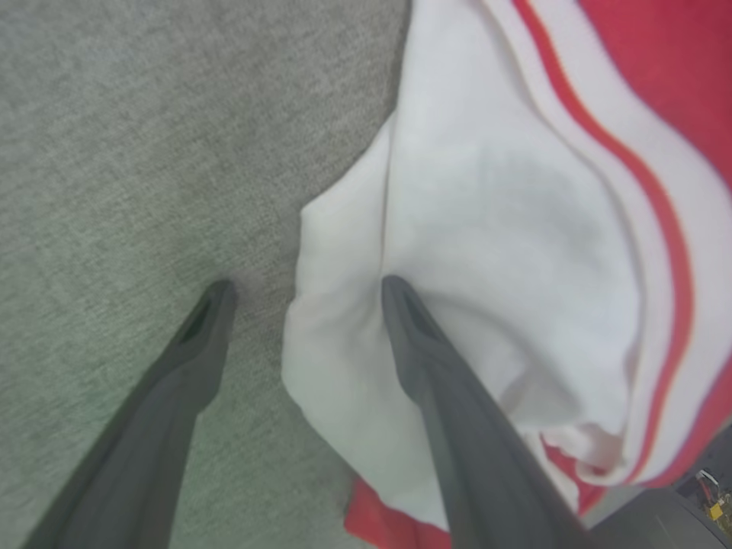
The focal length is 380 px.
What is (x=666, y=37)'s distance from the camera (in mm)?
111

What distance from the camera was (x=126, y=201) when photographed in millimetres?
86

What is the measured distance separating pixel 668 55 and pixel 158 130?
0.14m

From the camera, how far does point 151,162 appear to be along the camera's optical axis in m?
0.09

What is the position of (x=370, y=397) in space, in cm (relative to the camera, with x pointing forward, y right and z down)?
(10.5, 0.1, 3.4)

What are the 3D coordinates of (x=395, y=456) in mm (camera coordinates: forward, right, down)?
(107, 8, 51)

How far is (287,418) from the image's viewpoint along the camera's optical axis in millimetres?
109

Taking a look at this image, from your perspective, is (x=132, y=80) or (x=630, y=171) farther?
(x=630, y=171)

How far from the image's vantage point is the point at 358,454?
108 millimetres

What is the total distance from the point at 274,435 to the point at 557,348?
0.08 metres

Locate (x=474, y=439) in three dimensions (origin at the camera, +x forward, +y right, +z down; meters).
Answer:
(0.065, 0.018, 0.028)

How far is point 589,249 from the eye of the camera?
105 millimetres

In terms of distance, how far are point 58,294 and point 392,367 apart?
0.295 feet

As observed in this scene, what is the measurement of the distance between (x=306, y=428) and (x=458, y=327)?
0.175 feet

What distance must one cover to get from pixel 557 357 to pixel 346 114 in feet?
0.27

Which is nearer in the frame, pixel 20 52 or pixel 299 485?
pixel 20 52

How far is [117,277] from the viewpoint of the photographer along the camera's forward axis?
3.51 inches

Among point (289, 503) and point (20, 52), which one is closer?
point (20, 52)

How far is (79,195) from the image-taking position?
84 millimetres

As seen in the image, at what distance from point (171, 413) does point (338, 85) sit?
3.31 inches

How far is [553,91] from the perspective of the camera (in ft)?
0.33
